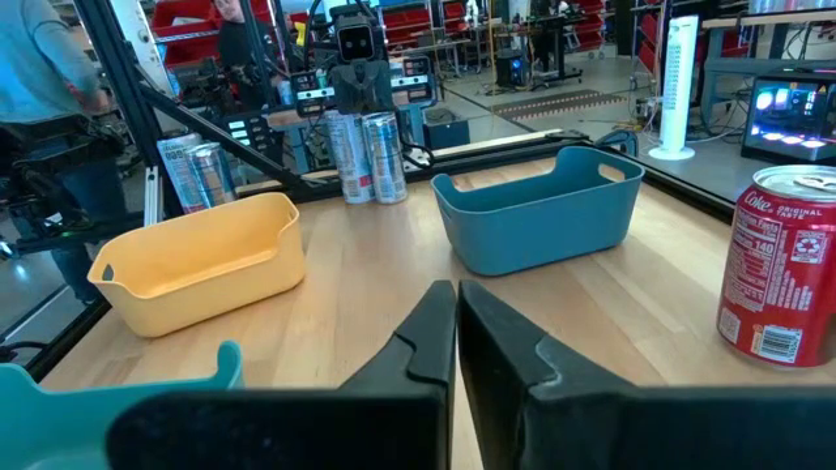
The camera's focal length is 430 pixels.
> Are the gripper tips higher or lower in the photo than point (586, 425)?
higher
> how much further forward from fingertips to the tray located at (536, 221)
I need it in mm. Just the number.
283
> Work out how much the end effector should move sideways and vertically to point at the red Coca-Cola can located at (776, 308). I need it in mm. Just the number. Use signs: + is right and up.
[211, -78]
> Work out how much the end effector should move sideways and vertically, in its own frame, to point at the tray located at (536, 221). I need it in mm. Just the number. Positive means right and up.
[102, -73]
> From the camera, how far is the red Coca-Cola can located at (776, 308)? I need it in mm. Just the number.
259
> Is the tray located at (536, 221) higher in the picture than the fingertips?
yes
